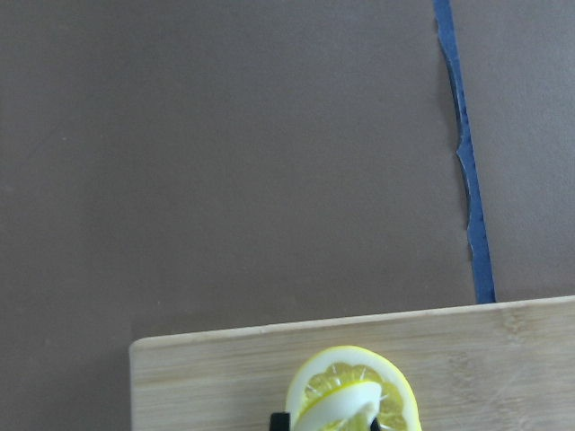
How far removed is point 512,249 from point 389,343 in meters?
0.088

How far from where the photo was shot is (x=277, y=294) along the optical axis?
0.220 meters

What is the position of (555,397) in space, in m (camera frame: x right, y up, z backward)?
(0.124, -0.085, -0.192)

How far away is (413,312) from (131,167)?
0.554ft

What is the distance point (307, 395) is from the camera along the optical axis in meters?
0.177

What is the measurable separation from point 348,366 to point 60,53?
23.5 centimetres

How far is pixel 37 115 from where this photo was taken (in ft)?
0.778

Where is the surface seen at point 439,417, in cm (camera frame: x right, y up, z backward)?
(7.0, -9.4, -19.1)

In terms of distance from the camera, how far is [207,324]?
217mm

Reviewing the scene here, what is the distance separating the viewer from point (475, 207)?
227mm

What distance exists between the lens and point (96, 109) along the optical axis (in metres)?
0.238

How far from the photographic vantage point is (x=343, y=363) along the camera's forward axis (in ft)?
0.596

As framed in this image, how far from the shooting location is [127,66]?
24.2cm

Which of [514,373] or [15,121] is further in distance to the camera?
[15,121]

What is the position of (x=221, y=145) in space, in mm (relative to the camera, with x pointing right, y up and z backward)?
(-38, 39, -234)

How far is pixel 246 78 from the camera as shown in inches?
9.46

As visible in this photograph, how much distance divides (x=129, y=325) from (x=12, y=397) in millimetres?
70

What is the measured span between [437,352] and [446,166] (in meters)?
0.100

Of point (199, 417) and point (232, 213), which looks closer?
point (199, 417)

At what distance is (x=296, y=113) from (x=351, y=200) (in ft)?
0.194
